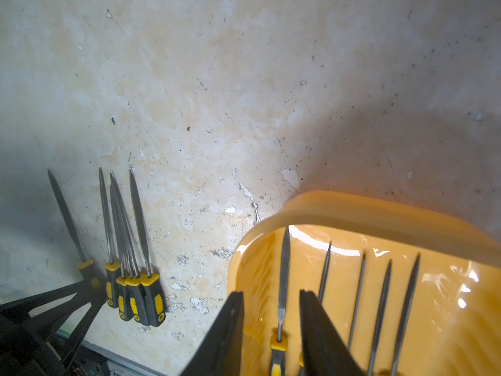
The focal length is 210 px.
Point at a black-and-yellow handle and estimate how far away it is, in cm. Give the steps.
Location: (153, 290)
Opposite edges: (150, 277), (159, 325)
Apparent span = sqrt((159 - 150)^2 + (325 - 277)^2) = 49 px
Real span: about 5.9 cm
Distance from the camera = focal length * real span / apparent span = 210 * 5.9 / 49 = 25.3 cm
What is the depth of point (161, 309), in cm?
25.1
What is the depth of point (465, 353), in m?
0.147
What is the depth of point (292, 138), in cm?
15.4
